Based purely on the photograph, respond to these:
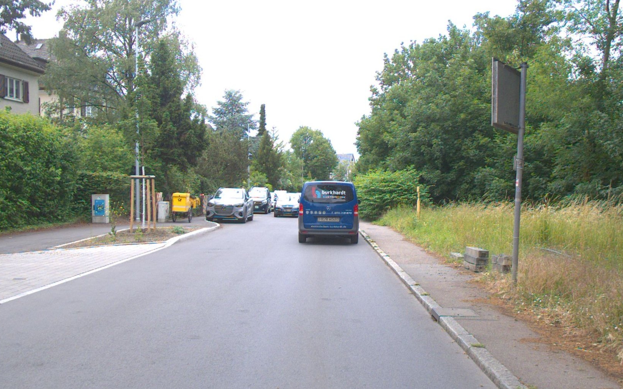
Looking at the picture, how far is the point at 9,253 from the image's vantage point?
47.7ft

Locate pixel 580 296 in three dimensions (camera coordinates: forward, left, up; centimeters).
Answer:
(778, -343, -124)

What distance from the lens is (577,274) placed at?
26.9ft

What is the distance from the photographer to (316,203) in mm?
18136

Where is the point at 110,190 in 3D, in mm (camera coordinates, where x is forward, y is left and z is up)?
(26348, 8503, 172)

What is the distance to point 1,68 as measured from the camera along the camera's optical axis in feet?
120

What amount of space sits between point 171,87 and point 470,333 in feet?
84.8

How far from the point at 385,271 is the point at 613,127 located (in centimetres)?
1204

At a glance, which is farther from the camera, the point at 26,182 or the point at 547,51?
the point at 547,51

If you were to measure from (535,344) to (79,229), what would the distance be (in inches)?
773

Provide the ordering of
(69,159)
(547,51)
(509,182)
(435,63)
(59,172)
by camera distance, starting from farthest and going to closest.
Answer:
(435,63) > (509,182) > (547,51) > (69,159) > (59,172)

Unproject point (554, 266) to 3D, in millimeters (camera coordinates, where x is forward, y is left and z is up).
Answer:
(8708, -3462, -983)

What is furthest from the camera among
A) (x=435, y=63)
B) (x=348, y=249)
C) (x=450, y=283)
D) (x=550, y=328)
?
(x=435, y=63)

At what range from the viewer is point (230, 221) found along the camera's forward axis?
102 feet

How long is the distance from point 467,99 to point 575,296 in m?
29.3

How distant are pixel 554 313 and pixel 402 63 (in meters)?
58.8

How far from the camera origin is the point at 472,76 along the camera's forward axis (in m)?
33.1

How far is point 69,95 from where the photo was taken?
120ft

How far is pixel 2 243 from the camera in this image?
1691 cm

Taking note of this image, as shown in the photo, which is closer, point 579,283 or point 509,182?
point 579,283

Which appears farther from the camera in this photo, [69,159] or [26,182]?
[69,159]

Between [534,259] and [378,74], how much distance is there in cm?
6022

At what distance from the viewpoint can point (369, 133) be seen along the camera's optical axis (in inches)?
1787
